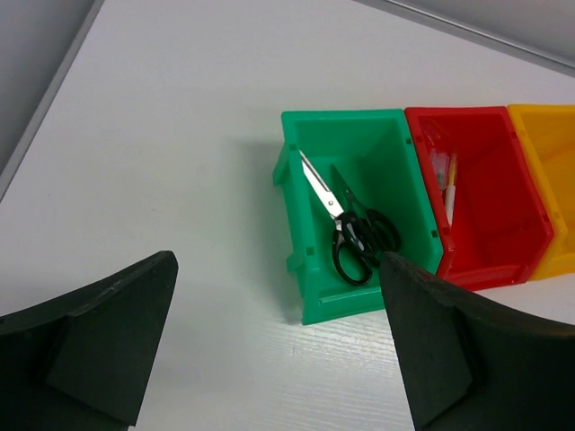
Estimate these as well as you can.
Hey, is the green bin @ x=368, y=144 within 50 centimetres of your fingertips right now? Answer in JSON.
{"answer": true}
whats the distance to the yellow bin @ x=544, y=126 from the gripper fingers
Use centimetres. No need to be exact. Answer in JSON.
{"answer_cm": 38}
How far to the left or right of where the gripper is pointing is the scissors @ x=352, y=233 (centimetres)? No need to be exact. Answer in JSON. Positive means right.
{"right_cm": 6}
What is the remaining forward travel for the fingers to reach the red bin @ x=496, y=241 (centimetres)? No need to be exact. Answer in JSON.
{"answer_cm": 13}
